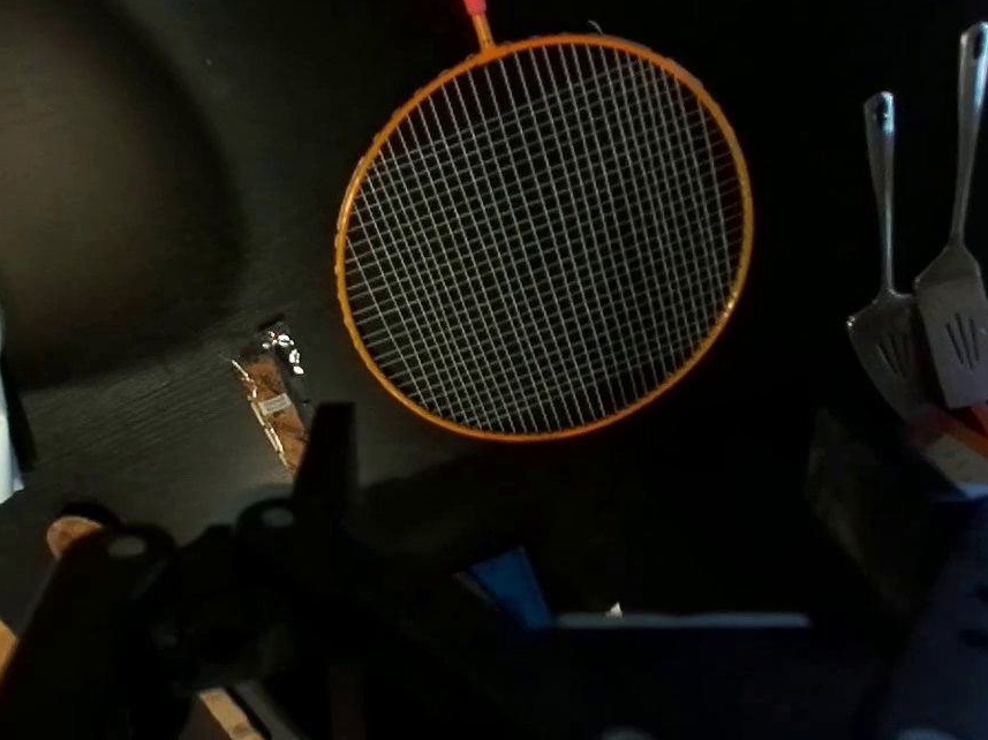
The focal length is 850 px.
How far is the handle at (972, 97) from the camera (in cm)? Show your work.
True size ≈ 13.3 cm
Edge pixels: (967, 207), (977, 22)
Apparent size = √((977 - 967)² + (207 - 22)²) = 185 px
Distance from the camera = focal length × true size / apparent size = 850 × 13.3 / 185 = 61.1 cm
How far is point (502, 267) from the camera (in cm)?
58.6
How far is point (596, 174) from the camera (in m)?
0.57
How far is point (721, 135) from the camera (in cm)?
57.0
